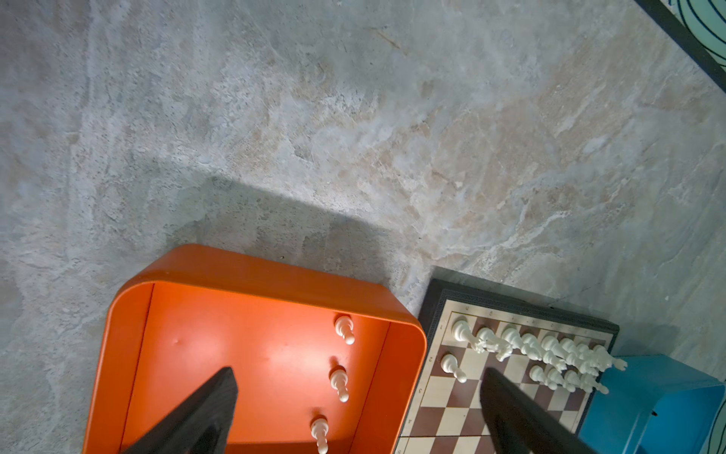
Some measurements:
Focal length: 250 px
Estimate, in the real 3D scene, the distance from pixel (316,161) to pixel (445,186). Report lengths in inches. Straight line: 4.5 in.
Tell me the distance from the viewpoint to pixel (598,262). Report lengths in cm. Pixel (598,262) sits about 30.8 cm away.
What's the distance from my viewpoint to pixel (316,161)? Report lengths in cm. Roughly 19.0 cm from the viewpoint.
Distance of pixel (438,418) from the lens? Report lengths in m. Close to 0.255 m.
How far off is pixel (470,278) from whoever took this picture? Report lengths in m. That's 0.255 m.
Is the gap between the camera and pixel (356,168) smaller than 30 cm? Yes.
